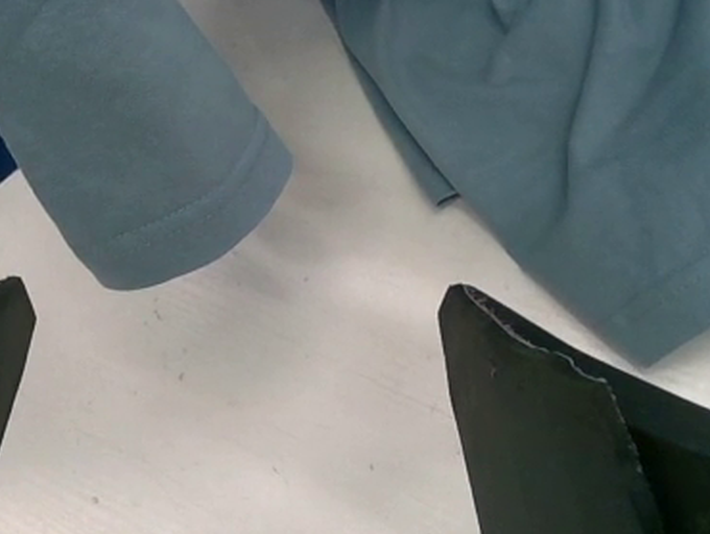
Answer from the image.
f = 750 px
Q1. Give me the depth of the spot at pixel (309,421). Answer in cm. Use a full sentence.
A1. From the viewpoint of this photo, the spot at pixel (309,421) is 31.9 centimeters away.

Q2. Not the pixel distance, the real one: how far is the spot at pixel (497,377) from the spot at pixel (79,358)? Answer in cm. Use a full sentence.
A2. As the crow flies, the spot at pixel (497,377) to the spot at pixel (79,358) is 28.0 centimeters.

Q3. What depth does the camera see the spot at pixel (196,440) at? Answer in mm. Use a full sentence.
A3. The z-distance from the camera to the spot at pixel (196,440) is 328 millimeters.

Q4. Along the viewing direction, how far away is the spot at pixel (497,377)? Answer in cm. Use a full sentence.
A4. The z-distance from the camera to the spot at pixel (497,377) is 12.3 centimeters.

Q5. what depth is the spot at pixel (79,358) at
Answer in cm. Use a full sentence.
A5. The distance between the lens and the spot at pixel (79,358) is 35.4 centimeters.

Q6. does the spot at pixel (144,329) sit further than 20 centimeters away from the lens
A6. yes

